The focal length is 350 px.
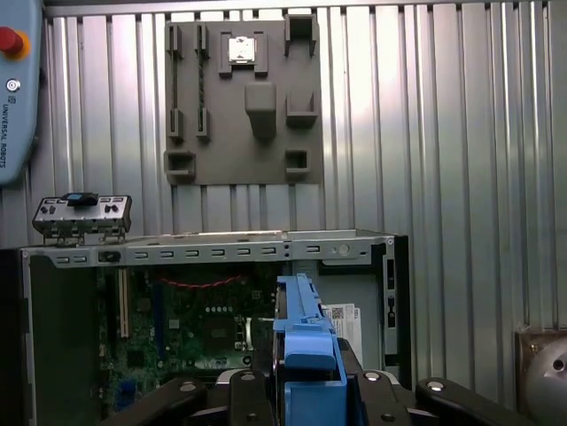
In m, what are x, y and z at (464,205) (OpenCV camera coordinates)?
(0.250, -0.017, 0.481)

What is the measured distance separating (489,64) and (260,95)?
0.36 metres

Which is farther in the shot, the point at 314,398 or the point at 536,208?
the point at 536,208

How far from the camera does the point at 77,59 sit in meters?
0.47

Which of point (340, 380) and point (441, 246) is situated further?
point (441, 246)

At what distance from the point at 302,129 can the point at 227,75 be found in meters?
0.12

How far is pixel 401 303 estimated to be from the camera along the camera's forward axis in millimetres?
307

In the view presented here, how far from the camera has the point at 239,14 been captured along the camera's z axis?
1.560 ft

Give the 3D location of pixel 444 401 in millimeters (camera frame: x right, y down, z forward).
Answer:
(45, 52, 98)

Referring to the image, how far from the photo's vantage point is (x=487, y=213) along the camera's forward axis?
481mm

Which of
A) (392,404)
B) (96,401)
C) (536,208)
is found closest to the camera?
(392,404)

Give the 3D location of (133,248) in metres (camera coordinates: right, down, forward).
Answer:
(-0.129, 0.027, 0.301)

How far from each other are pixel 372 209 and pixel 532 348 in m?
0.29

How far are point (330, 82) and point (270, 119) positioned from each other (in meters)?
0.15

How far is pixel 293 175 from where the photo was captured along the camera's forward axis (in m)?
0.47

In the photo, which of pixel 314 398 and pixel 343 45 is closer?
pixel 314 398

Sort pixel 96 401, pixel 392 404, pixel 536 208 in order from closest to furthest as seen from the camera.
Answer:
pixel 392 404, pixel 96 401, pixel 536 208

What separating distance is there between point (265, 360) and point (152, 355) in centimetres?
39.2

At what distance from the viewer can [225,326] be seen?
456 millimetres

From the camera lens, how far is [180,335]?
45.7 centimetres

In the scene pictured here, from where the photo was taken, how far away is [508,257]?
0.48 meters

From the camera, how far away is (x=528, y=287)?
1.584ft

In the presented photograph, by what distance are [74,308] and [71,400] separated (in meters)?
0.10
